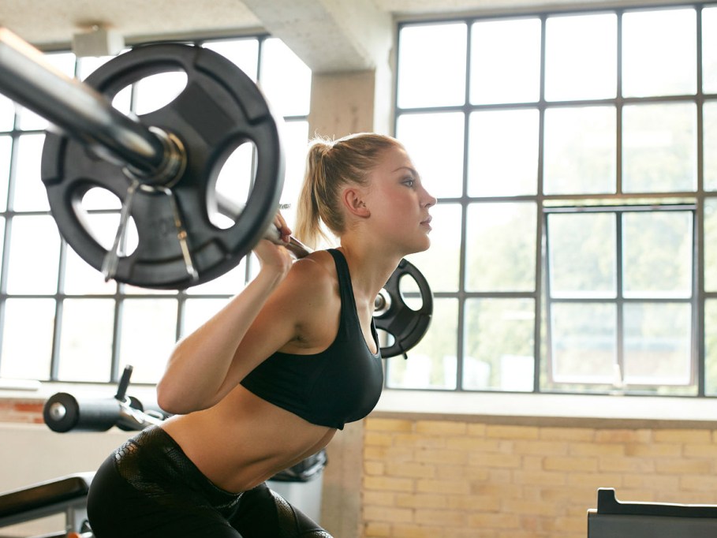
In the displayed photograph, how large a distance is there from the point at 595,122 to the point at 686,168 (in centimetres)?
61

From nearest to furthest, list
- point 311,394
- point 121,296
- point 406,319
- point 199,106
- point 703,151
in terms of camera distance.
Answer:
point 199,106 → point 311,394 → point 406,319 → point 703,151 → point 121,296

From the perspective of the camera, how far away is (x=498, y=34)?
5482 millimetres

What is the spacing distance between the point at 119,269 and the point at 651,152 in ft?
15.0

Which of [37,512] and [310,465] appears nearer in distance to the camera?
[37,512]

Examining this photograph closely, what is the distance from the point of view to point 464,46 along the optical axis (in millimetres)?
5516

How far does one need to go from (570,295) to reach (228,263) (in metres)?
4.26

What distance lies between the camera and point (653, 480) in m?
4.45

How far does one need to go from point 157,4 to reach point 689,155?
355cm

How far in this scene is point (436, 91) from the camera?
5516 millimetres

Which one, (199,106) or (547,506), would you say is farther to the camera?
(547,506)

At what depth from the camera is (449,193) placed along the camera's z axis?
5397 mm

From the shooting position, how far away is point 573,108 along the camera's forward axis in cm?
529

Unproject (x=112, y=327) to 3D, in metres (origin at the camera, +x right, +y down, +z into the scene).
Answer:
(-1.77, 0.42, 5.92)

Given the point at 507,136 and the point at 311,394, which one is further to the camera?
the point at 507,136

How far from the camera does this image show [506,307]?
16.9ft

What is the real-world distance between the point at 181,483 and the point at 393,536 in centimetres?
337

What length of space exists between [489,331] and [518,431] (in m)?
0.75

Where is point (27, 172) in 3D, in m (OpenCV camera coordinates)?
(-2.55, -0.74, 6.31)

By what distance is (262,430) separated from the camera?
1.64m

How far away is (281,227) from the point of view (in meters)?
1.43

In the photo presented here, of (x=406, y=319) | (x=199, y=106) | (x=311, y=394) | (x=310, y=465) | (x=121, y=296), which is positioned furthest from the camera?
(x=121, y=296)

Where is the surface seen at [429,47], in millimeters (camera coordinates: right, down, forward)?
(478, -1491, 5574)
